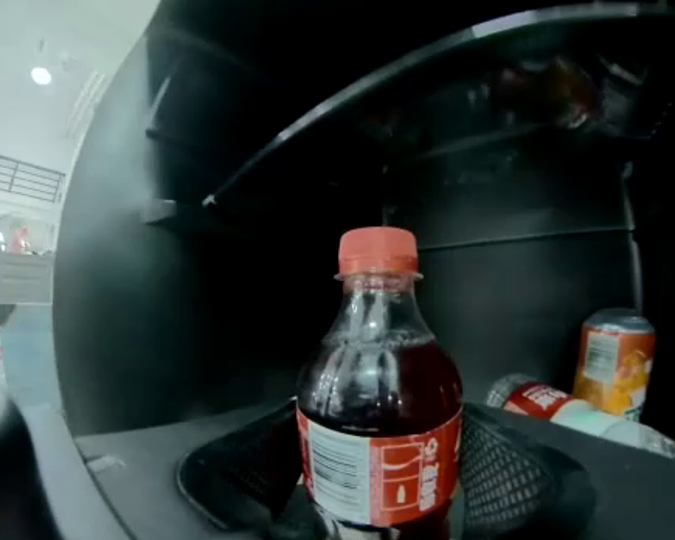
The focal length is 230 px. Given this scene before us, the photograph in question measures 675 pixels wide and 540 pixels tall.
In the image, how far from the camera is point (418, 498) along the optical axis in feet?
0.17

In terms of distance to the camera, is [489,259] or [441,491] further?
[489,259]

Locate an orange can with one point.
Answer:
[615,363]

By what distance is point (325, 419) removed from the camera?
0.06 meters

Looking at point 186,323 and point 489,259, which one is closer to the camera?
point 186,323

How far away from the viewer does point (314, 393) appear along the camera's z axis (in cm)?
7.0

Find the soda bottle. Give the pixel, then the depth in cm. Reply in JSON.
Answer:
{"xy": [376, 429], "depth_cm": 5.5}

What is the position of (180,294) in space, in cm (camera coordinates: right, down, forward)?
(-11.9, 1.6, 16.5)

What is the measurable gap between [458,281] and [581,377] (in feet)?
0.50

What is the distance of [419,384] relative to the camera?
59mm

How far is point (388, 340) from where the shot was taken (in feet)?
0.22

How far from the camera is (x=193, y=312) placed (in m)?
0.17

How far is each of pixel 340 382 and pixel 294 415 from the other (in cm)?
3.3

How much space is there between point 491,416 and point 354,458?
4.7cm

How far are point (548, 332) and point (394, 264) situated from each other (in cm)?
20.2

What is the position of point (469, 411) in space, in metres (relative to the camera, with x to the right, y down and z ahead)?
(0.047, 0.052, 0.067)

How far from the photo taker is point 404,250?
0.08 m

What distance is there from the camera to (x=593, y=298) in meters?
0.13

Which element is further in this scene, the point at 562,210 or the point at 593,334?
the point at 562,210
